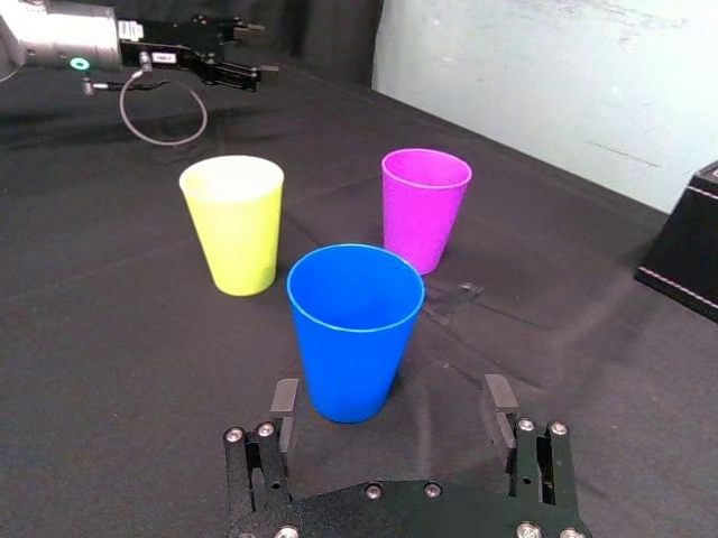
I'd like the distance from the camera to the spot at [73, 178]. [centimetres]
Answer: From where the picture was taken, the spot at [73, 178] is about 42.7cm away.
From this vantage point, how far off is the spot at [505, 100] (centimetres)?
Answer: The estimated depth of the spot at [505, 100] from the camera is 84.3cm.
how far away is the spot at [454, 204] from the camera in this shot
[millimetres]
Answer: From the lens, the spot at [454, 204] is about 308mm away.
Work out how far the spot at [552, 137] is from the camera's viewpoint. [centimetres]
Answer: From the lens, the spot at [552, 137] is about 79.5cm away.
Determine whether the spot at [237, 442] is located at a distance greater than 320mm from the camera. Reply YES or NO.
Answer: NO
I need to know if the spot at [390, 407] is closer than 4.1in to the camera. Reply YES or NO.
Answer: NO
